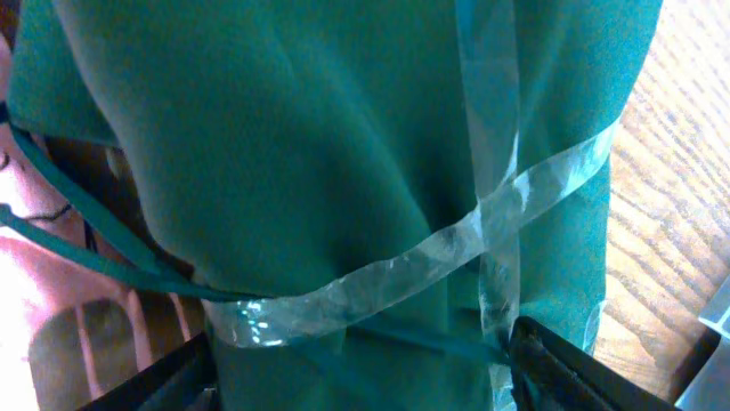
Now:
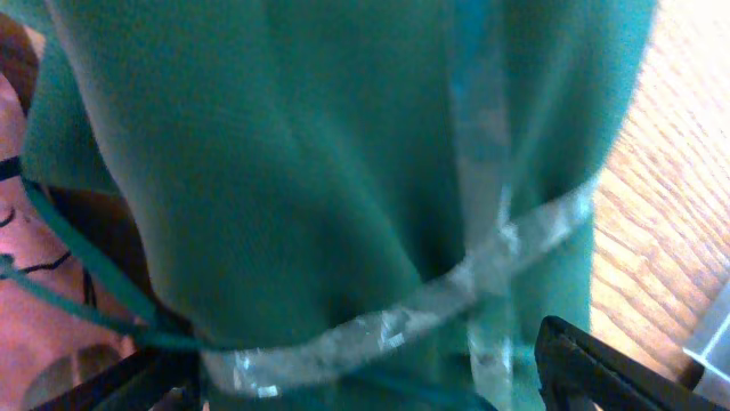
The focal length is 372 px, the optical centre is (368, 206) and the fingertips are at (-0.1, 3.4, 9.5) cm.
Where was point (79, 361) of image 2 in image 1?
[84, 313]
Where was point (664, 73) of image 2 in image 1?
[683, 23]
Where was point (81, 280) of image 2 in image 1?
[82, 230]
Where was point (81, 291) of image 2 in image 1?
[82, 240]
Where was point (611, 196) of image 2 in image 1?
[627, 158]
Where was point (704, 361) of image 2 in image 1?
[720, 329]
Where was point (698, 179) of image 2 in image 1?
[719, 140]
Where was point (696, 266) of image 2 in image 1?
[714, 232]
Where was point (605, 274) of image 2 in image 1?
[619, 239]
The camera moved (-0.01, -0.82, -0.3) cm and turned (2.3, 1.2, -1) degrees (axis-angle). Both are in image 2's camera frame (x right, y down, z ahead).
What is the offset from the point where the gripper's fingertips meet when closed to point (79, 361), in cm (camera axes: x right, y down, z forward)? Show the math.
In image 1: (84, 313)
Lens distortion: small
Corrected for the turn = (84, 313) rotated by (-2.3, -1.2, 1) degrees = (66, 326)
Disparity in y = 326 − 361 = -35 px
Pixels from centre = 326 − 206 = 120 px
Depth = (focal length × move down − pixels from centre × move ahead) ÷ disparity = (372 × (-0.82) − 120 × (-0.3)) ÷ (-35) = (-305.04 − (-36)) ÷ (-35) = -269.04 ÷ (-35) = 7.7 cm
Right of the camera ≈ -6.1 cm
Down from the camera ≈ 3.3 cm
From the fingertips = (right, down, depth) − fingertips = (-6.1, 3.3, 7.7) − (-0.1, 3.4, 9.5) = (-6.0, -0.1, -1.8) cm
If I closed now, would that point be between the fingertips? no
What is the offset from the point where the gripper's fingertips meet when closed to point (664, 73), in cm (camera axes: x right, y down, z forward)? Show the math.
In image 1: (683, 23)
Lens distortion: small
Corrected for the turn = (683, 23) rotated by (-2.3, -1.2, 1) degrees = (667, 49)
Disparity in y = 49 − 73 = -24 px
Pixels from centre = 49 − 206 = -157 px
Depth = (focal length × move down − pixels from centre × move ahead) ÷ disparity = (372 × (-0.82) − (-157) × (-0.3)) ÷ (-24) = (-305.04 − 47.1) ÷ (-24) = -352.14 ÷ (-24) = 14.7 cm
Right of the camera ≈ 11.9 cm
Down from the camera ≈ -5.3 cm
From the fingertips = (right, down, depth) − fingertips = (11.9, -5.3, 14.7) − (-0.1, 3.4, 9.5) = (12.0, -8.7, 5.2) cm
If I closed now, would that point be between the fingertips? no
